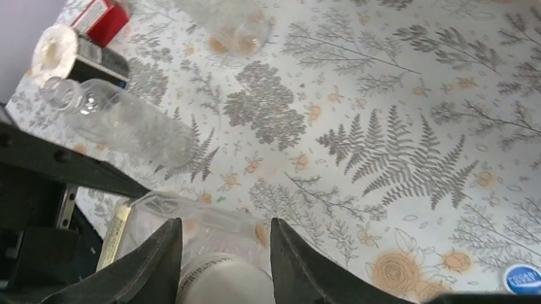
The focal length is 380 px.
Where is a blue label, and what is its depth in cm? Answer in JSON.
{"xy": [523, 278], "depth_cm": 31.3}
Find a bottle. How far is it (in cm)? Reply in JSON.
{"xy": [108, 116], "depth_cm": 38.0}
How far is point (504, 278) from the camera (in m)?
0.33
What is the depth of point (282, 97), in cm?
46.6
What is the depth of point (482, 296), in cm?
3.4
